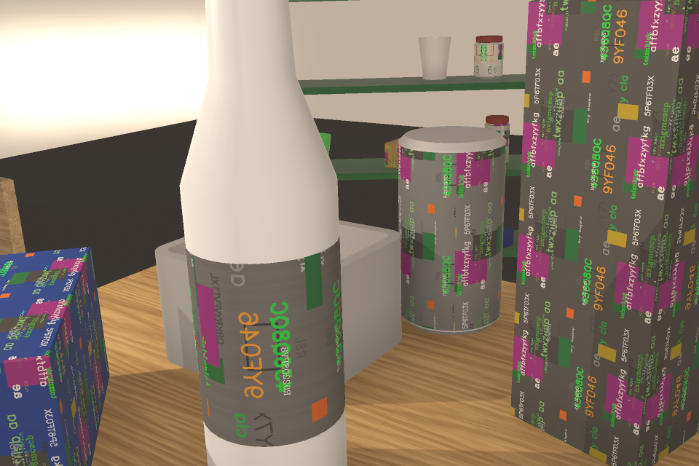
From the camera's point of view, which is nearer: the surface at 46,366 or the can @ 451,227?
=> That's the surface at 46,366.
Quick one: depth of the surface at 510,222, in cm? Roughly is fine.
=> The camera is 307 cm from the surface at 510,222.
Work out how far the surface at 253,70 is from the camera's viewpoint. (Unit: cm) Roughly is fine.
=> Somewhere near 26 cm.
Which is nearer to the camera, would you say: the surface at 684,194 or the surface at 14,205?
=> Closer: the surface at 684,194
